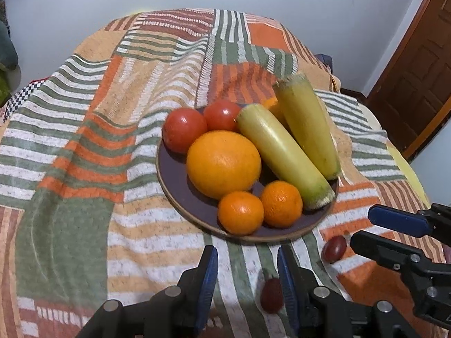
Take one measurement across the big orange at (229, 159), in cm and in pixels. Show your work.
Actual span ≈ 6.0 cm
Edge pixels: (187, 174), (257, 151)
Span in the image = √((257 - 187)² + (174 - 151)²) = 74 px
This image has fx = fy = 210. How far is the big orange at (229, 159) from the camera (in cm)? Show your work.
Depth = focal length · actual span / span in the image = 210 · 6.0 / 74 = 17.0 cm
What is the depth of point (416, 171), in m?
1.017
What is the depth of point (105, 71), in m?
0.247
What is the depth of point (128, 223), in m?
0.160
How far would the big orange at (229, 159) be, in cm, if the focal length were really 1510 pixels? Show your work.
Depth = focal length · actual span / span in the image = 1510 · 6.0 / 74 = 122.4 cm
